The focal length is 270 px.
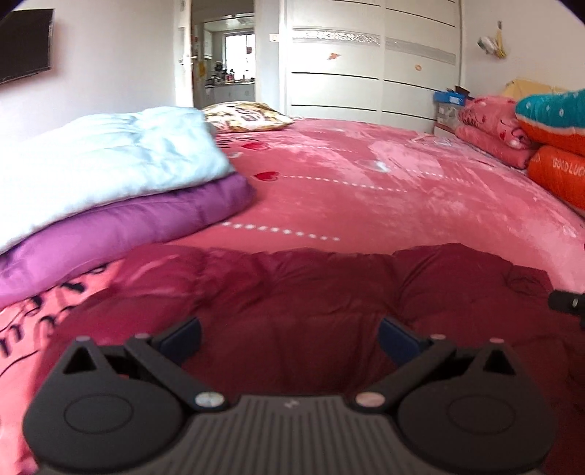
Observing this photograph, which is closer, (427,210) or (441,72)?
(427,210)

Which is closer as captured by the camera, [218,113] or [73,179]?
[73,179]

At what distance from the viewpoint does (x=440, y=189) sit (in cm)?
49.1

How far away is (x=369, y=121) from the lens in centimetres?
208.8

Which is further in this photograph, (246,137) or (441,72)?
(441,72)

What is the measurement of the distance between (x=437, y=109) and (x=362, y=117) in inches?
28.79

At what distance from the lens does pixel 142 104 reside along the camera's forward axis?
177.2 cm

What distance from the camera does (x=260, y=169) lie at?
527mm

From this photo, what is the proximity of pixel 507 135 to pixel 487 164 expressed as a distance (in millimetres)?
217

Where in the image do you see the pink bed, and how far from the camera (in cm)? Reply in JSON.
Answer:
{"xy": [365, 189], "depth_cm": 46.1}

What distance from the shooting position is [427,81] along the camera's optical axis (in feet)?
5.922

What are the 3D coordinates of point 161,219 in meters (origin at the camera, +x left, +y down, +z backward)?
(0.152, -0.045, -0.292)

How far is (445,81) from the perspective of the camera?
69.77 inches

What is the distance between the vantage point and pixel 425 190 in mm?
477

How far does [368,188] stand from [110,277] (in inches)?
16.75

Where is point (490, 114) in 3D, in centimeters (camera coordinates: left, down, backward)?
(-92.6, -66.3, -86.4)

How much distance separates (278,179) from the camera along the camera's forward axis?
0.482 metres

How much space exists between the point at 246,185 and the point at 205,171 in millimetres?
63
